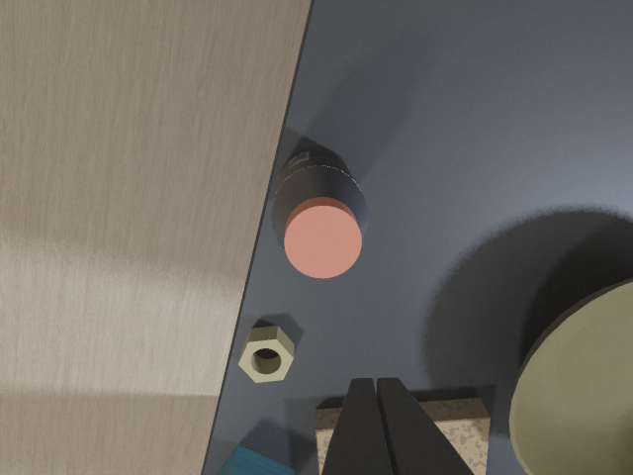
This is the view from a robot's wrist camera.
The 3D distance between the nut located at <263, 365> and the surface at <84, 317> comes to 912 mm.
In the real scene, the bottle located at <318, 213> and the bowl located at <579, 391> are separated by 276 mm, point to point.
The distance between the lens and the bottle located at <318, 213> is 165 mm.
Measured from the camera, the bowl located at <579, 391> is 322 mm away.
